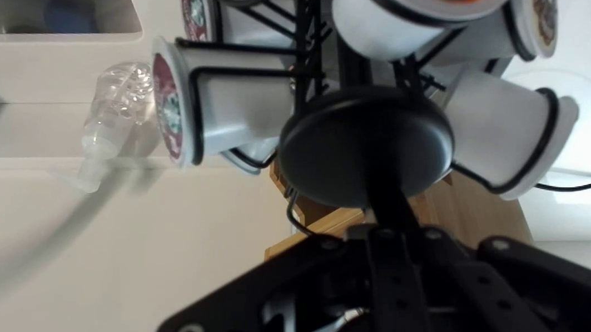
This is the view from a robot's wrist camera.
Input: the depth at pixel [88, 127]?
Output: 482 mm.
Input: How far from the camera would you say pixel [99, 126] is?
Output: 481 mm.
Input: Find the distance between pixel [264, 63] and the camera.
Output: 155 mm.
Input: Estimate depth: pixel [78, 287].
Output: 460 mm.
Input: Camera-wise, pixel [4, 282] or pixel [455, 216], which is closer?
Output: Pixel [455, 216].
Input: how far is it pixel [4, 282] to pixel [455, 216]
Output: 487 mm.
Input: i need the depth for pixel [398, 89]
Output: 139 mm.
